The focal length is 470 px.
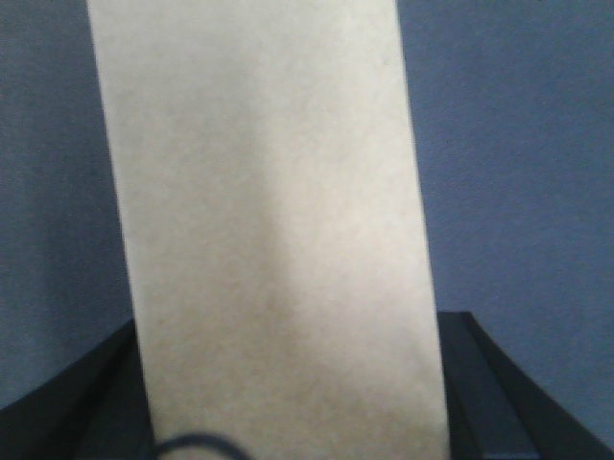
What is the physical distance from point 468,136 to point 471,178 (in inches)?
1.13

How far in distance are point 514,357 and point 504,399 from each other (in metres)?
0.264

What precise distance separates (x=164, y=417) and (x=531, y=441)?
0.055 meters

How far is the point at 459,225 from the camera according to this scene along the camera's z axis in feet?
1.028

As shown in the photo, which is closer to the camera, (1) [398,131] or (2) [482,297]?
(1) [398,131]

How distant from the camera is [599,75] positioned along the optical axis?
338mm

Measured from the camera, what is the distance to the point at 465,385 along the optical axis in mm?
80

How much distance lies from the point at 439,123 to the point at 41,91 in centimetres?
25.4

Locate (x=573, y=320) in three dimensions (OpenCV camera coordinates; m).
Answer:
(0.180, 0.073, 0.315)

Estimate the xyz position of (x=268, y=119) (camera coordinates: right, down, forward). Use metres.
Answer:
(-0.005, -0.015, 0.080)

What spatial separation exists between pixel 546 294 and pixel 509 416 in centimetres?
27.7

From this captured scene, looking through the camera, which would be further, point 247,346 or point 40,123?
point 40,123

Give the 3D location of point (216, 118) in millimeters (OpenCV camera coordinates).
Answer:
(-14, -15, 81)

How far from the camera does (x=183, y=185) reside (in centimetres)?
8.0

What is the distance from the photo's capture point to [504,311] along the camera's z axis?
0.310 m

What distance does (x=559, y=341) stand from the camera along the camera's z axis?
0.312 meters

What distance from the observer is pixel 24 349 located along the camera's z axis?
0.280 meters

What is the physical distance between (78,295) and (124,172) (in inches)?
9.27

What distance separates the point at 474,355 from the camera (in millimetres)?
89

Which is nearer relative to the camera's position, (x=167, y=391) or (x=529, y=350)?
(x=167, y=391)

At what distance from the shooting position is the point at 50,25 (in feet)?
0.988
